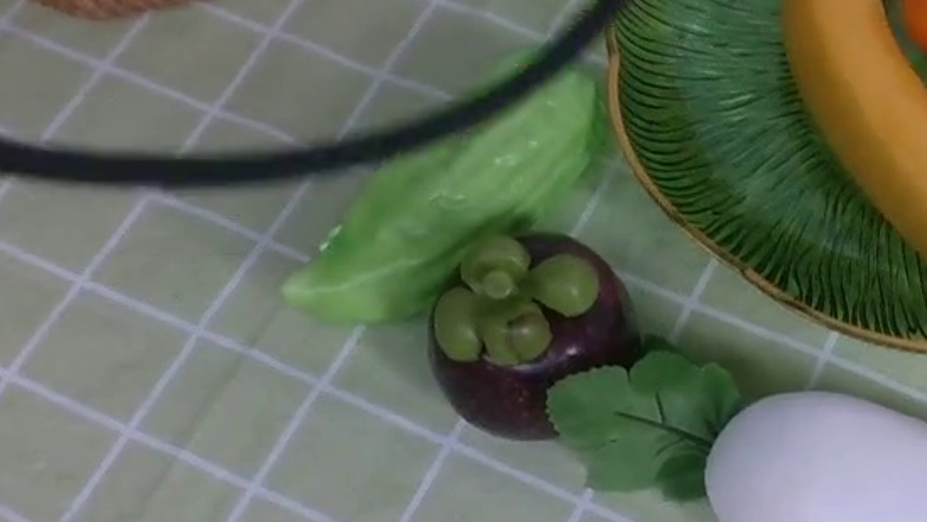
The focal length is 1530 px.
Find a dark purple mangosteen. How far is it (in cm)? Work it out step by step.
Position in the image: (531, 323)
Endpoints: (450, 402), (602, 260)
Size in pixels = √((602 − 450)² + (402 − 260)²) = 208 px
Real size ≈ 6.3 cm
Distance from the camera = focal length × real size / size in pixels = 1530 × 6.3 / 208 = 46.3 cm
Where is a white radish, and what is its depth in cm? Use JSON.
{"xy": [892, 517], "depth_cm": 41.8}
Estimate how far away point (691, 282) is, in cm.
51.3
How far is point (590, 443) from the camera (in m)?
0.446
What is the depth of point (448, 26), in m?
0.574
